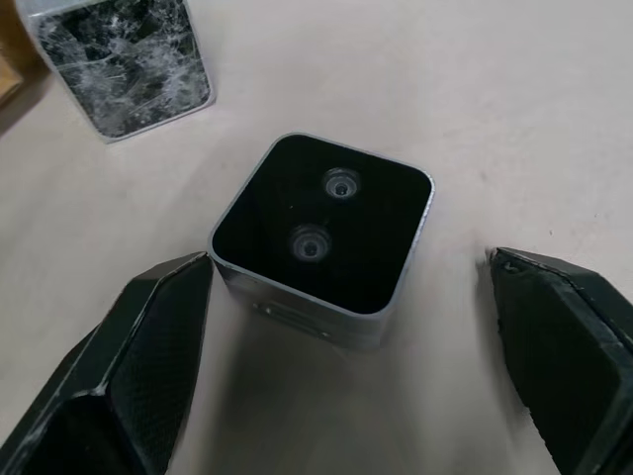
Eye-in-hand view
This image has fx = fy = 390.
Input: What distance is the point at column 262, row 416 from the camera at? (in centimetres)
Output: Approx. 8.8 cm.
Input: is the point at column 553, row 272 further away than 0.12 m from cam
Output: No.
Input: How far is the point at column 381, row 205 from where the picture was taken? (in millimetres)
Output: Approx. 97 mm.
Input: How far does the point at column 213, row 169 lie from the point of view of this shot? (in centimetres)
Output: Approx. 13.0 cm.
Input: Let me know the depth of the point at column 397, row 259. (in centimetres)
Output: Approx. 8.9 cm.
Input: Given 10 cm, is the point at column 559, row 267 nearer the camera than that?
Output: Yes.
